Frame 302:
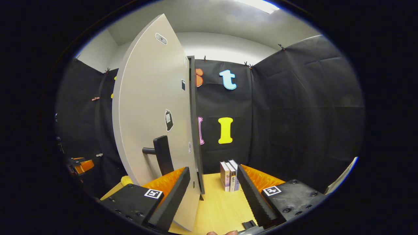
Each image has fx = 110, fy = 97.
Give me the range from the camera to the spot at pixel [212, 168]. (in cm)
102.5
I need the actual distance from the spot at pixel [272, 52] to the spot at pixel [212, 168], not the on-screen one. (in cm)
231.0
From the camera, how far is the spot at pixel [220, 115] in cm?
101.1
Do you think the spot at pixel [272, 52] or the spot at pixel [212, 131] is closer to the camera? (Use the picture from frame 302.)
spot at pixel [212, 131]
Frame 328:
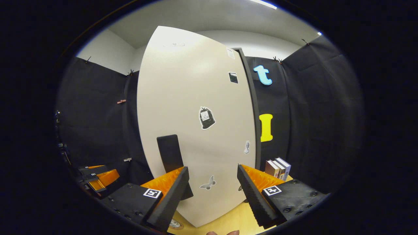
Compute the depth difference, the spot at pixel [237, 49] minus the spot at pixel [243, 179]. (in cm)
26.0
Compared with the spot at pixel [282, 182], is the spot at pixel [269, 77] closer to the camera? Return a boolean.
false
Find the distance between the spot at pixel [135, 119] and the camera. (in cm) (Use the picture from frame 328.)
68.9
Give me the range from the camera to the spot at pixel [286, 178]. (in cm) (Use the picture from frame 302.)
55.8
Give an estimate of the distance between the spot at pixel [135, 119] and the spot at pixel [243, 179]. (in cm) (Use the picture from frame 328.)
86.5
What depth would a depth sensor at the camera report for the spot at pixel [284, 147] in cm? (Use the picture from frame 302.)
66.0
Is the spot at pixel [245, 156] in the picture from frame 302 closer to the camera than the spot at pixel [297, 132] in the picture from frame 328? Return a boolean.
false
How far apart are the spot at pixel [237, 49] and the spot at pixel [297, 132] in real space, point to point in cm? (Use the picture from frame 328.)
98.0
